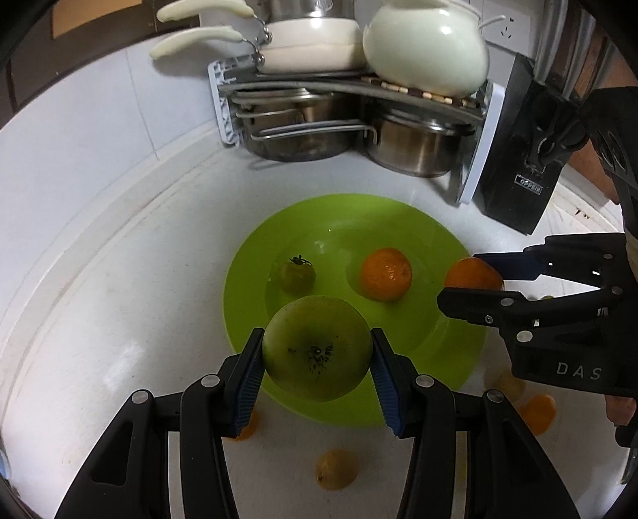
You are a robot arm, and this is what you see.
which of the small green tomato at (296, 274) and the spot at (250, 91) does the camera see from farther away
The spot at (250, 91).
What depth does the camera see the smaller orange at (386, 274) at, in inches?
6.8 inches.
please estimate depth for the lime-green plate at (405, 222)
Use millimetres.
242 millimetres.
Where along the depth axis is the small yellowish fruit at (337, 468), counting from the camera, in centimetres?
10.4 centimetres.
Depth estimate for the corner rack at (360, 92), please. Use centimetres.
23.4 centimetres.
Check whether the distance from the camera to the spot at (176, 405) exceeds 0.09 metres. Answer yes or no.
No.
